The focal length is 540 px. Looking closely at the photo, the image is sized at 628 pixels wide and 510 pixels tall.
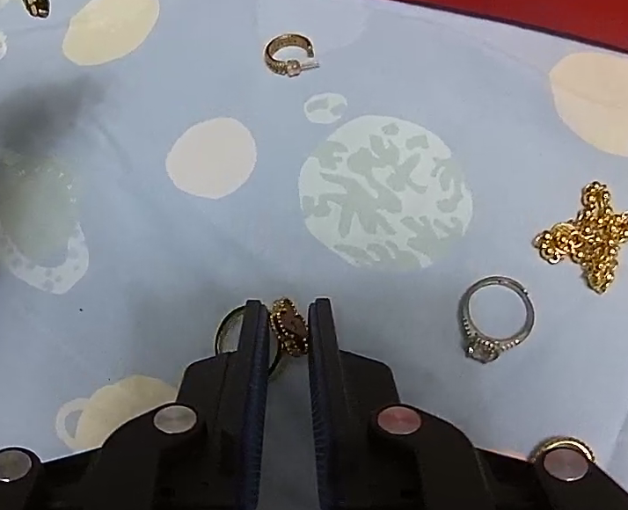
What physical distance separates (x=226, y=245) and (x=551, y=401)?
0.098 m

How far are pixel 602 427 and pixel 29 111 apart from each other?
0.719 ft

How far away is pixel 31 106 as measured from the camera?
18.5 cm

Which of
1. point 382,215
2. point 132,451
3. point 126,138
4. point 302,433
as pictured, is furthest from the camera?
point 126,138

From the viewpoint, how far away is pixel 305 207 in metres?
0.156

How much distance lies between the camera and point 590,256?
0.141m

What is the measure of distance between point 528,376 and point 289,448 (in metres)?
0.062

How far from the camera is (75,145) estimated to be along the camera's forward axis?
0.570 ft

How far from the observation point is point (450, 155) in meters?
0.160

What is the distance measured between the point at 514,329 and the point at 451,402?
26 millimetres

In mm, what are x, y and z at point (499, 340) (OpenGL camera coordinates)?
(47, -23, -133)

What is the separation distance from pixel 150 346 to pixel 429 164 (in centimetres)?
9.6

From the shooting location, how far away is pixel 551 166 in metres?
0.155

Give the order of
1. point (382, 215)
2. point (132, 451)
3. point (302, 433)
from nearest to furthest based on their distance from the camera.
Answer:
point (132, 451)
point (302, 433)
point (382, 215)

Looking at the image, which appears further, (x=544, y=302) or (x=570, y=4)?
(x=570, y=4)

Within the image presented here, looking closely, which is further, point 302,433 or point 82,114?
point 82,114

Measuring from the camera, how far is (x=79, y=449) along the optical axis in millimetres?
129

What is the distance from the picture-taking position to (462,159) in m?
0.159

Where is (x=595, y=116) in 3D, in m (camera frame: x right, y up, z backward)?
(0.096, 0.044, -0.161)

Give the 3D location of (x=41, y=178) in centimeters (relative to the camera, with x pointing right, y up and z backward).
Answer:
(-9.4, 2.4, -16.9)

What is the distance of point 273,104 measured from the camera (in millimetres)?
174

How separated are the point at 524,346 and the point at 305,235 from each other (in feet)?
0.222

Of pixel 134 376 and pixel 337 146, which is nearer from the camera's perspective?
pixel 134 376
